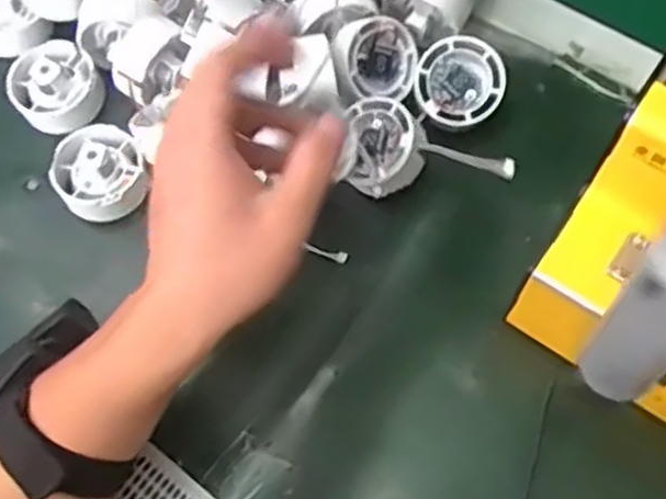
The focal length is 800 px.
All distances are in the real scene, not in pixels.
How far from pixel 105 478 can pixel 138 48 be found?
257mm

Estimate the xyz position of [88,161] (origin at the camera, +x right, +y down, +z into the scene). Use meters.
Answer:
(-0.145, -0.052, 0.471)

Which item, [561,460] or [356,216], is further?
[356,216]

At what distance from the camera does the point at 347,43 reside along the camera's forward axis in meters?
0.48

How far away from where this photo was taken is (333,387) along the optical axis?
1.457 feet

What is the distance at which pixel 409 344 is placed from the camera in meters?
0.45

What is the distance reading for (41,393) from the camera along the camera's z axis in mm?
366

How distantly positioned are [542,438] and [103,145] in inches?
11.79

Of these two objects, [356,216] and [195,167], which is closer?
[195,167]

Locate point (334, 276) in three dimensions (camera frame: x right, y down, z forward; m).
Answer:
(0.001, 0.016, 0.466)

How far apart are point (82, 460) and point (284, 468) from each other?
0.357 ft

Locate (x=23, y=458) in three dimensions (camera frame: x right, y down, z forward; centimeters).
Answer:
(-13.7, 9.3, 35.1)

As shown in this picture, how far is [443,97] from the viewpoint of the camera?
1.600 ft

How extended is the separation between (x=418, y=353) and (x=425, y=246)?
0.07m

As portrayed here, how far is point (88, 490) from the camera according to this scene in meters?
0.37

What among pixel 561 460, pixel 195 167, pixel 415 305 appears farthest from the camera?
pixel 415 305

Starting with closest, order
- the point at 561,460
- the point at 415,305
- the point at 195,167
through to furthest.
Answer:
the point at 195,167, the point at 561,460, the point at 415,305

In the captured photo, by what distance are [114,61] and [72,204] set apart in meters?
0.09

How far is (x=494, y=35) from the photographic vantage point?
0.53 m

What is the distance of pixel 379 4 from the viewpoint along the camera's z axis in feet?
1.65

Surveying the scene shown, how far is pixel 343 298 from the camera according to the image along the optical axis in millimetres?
465

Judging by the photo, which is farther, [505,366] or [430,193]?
[430,193]

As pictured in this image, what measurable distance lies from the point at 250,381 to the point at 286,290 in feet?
0.18
